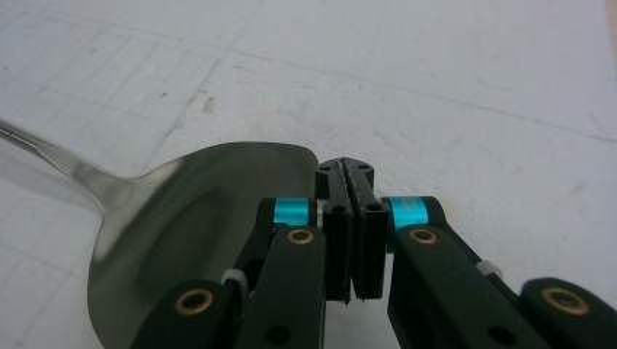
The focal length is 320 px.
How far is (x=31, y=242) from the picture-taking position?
0.393ft

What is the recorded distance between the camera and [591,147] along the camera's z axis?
136mm

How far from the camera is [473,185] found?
12.8 cm

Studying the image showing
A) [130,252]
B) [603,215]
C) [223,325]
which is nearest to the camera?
[223,325]

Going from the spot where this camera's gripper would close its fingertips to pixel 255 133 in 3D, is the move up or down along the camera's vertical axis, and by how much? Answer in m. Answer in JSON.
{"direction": "up", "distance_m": 0.025}

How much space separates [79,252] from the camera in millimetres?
117

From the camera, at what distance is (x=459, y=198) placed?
0.411 ft

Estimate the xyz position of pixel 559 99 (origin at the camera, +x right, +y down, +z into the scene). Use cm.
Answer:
(12.0, -3.6, 15.0)

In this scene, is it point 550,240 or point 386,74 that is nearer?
point 550,240

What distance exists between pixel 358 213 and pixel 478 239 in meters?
0.065

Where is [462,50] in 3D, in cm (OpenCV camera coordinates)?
(8.2, -6.6, 16.8)

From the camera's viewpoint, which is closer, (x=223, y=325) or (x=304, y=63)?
(x=223, y=325)

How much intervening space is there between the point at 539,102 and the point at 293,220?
14.1cm

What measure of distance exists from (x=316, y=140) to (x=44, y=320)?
0.118 m

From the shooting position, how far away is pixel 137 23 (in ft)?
0.609

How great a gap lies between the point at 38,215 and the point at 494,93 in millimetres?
207

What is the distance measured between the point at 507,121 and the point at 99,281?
17.7 centimetres

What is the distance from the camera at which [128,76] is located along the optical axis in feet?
0.537

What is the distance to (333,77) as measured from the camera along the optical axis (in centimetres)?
16.0

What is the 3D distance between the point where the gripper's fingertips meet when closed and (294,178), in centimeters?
1.7

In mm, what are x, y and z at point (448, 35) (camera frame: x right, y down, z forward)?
(78, -77, 174)

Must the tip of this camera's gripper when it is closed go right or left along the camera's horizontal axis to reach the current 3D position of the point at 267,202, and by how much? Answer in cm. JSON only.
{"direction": "left", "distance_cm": 2.0}

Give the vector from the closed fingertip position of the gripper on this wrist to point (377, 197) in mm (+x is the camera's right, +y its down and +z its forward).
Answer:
(19, 3, 14)

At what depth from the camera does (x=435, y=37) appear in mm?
174

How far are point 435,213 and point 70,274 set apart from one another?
4.94 inches

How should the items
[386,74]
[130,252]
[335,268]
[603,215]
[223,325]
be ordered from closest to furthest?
1. [223,325]
2. [335,268]
3. [130,252]
4. [603,215]
5. [386,74]
